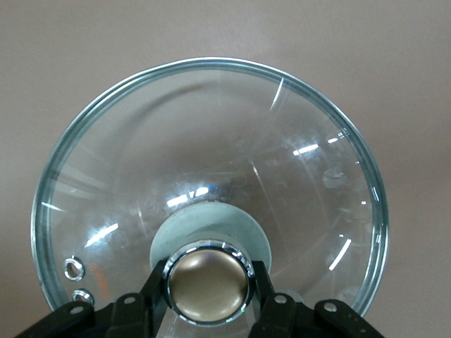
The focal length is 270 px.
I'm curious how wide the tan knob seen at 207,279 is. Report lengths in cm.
3.7
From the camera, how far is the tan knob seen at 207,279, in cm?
12.9
